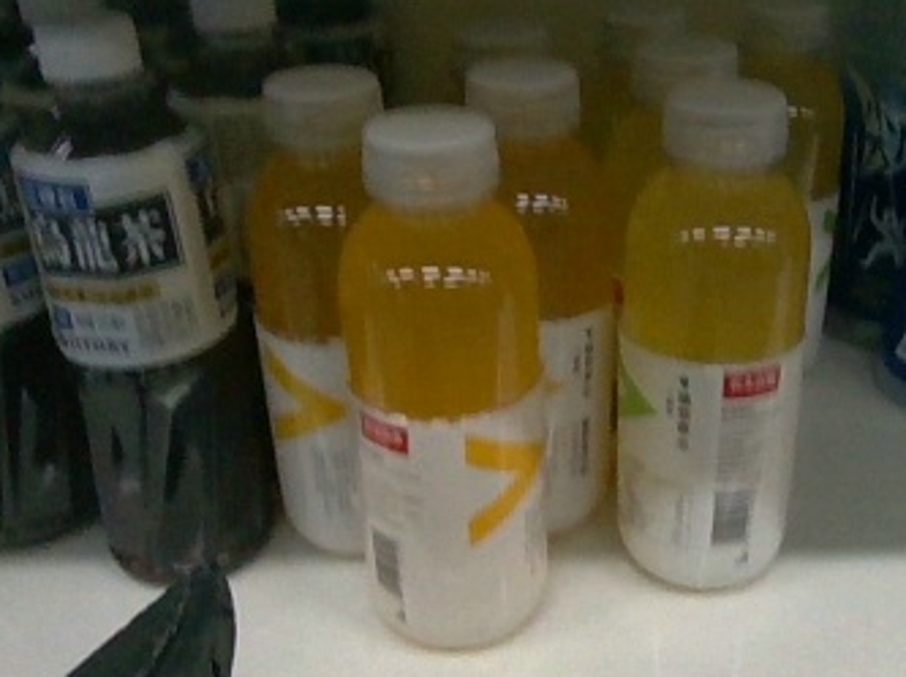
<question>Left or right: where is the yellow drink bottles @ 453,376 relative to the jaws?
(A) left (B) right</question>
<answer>A</answer>
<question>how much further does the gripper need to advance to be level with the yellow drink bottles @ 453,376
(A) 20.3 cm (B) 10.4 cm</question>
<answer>A</answer>
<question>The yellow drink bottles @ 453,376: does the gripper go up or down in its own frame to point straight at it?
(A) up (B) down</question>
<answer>B</answer>
